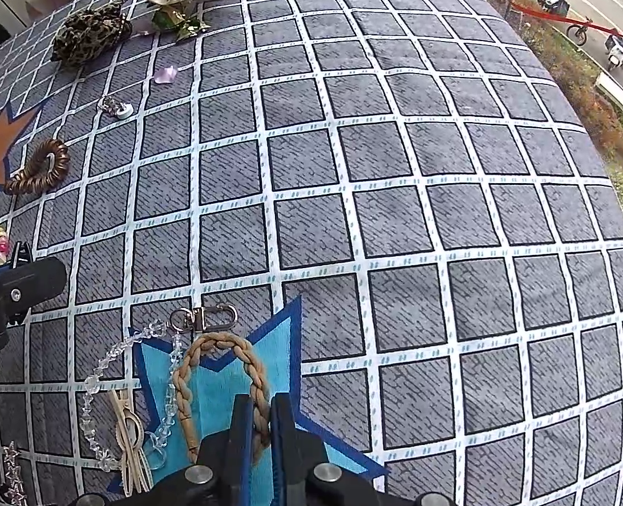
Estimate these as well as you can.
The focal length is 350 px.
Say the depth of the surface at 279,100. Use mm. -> Approx. 202 mm.
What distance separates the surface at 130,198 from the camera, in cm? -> Approx. 18.5 cm.
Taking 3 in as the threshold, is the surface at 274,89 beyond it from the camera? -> Yes.
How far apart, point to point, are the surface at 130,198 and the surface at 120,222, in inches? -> Approx. 0.6 in.
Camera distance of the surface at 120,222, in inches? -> Approx. 7.1 in.
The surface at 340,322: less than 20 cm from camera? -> Yes.
